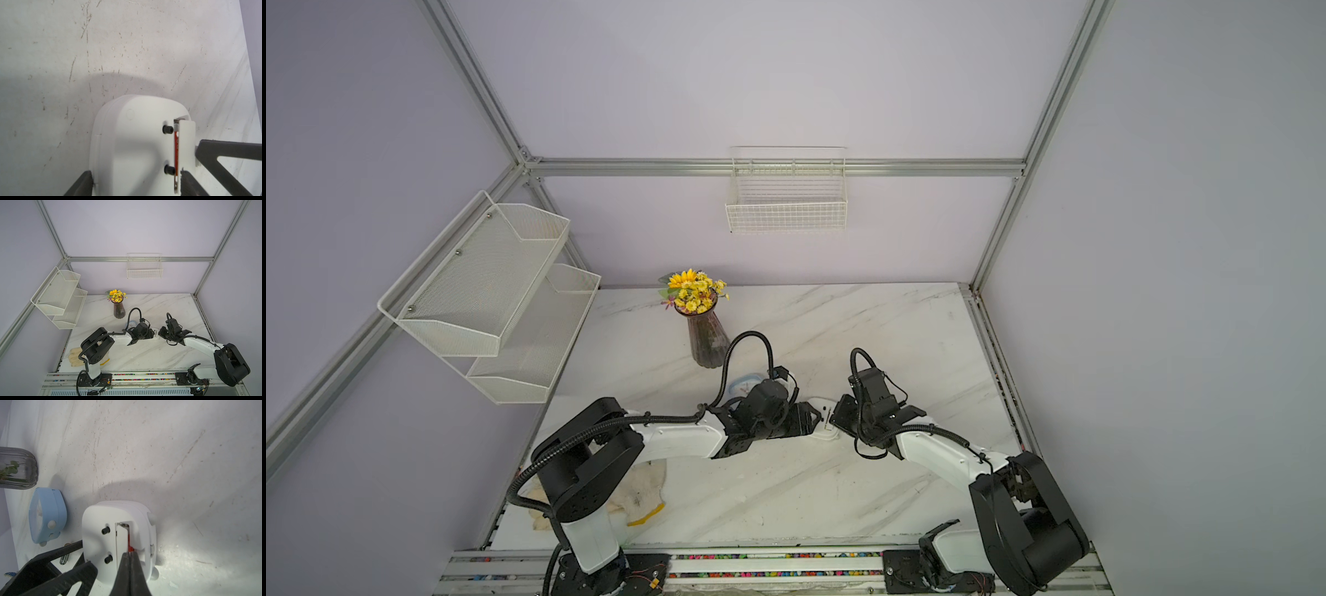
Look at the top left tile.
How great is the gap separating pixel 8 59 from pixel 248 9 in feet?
2.003

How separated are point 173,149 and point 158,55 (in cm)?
10.7

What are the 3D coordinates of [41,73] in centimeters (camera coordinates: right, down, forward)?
(-6.4, -1.7, 10.5)

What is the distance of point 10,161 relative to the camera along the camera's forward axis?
0.091 metres

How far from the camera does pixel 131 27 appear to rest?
0.510 ft

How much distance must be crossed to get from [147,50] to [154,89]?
43mm

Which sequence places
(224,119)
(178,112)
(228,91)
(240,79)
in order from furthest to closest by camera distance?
(240,79) → (228,91) → (224,119) → (178,112)

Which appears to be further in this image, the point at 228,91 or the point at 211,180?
the point at 228,91

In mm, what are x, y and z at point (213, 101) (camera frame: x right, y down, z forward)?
(151, 6, 246)

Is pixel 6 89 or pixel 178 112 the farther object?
pixel 178 112

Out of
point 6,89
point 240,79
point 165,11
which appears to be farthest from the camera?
point 240,79

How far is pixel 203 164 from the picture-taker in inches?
4.61

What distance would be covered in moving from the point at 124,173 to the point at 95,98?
6.3 centimetres

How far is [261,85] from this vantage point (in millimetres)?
426

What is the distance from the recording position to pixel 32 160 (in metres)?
0.097

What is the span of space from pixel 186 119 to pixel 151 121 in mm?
47

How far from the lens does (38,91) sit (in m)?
0.102

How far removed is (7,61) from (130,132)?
90mm

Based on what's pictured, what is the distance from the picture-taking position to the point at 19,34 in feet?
0.327

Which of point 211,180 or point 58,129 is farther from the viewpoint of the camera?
point 211,180

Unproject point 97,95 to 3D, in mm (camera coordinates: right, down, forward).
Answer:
(-29, -2, 126)

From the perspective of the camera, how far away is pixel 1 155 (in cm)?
8.9

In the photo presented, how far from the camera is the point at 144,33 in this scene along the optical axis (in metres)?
0.165
